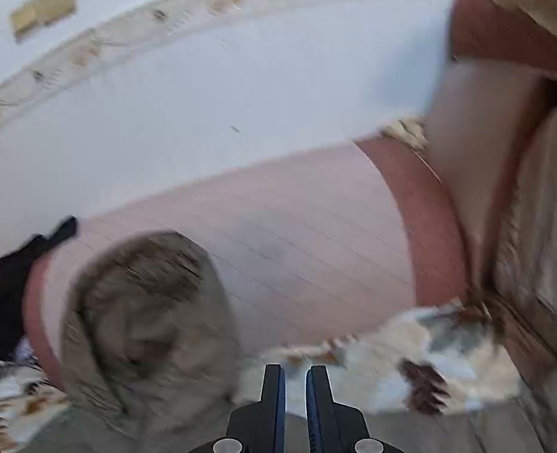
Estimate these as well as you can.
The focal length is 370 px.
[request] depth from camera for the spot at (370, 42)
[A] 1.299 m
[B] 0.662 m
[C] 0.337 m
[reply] B
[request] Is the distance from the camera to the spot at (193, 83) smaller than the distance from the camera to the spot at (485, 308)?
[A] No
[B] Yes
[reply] A
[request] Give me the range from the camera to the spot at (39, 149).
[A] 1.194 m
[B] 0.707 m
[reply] B
